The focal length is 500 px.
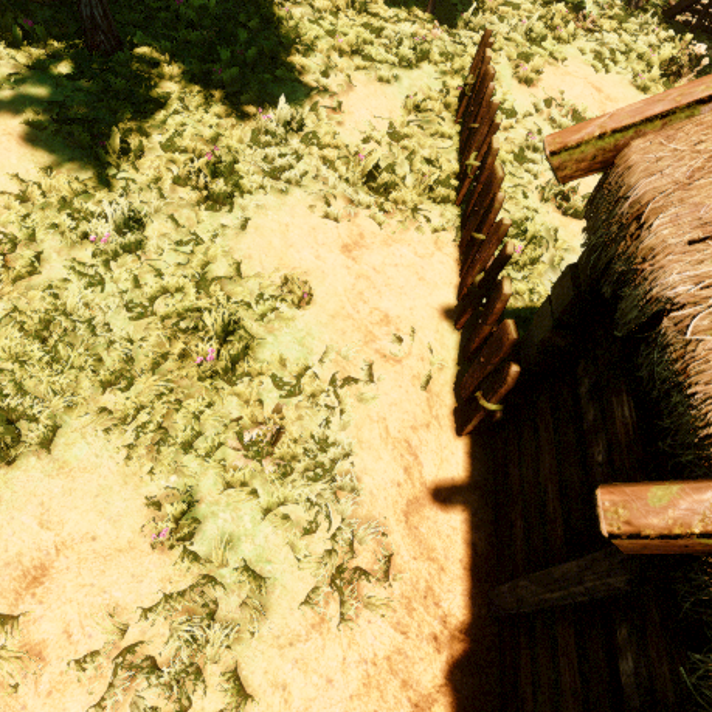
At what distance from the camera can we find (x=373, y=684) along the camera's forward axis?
4.05m

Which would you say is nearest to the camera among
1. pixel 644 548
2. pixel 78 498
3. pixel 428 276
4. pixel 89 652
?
pixel 644 548

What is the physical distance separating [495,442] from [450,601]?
5.13ft

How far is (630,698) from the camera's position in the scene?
271 centimetres

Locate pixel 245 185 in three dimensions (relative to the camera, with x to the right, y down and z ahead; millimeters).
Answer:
(-1306, -2060, 5812)

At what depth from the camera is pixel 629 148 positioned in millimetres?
2596

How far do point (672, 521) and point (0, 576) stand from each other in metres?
4.24

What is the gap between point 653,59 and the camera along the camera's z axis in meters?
8.36

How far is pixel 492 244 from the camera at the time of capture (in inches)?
194

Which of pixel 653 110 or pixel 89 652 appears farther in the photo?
pixel 89 652

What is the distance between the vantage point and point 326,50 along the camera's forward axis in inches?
285

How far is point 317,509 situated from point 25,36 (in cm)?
668

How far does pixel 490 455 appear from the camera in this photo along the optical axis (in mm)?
5358

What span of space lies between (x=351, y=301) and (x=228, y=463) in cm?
216

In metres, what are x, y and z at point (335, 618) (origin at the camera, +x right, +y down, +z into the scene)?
(-0.14, 2.04, 4.19)

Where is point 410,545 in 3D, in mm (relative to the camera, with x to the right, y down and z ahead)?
(509, 1692, 4713)

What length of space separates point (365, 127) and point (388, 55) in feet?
5.67

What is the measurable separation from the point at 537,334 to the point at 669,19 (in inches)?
439

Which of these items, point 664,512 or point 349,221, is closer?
point 664,512

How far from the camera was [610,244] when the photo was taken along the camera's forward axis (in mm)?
2647

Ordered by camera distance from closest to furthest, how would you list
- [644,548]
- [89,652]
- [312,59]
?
1. [644,548]
2. [89,652]
3. [312,59]

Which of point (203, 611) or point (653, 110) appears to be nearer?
point (653, 110)

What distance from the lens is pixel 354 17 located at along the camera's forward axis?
7.88 metres
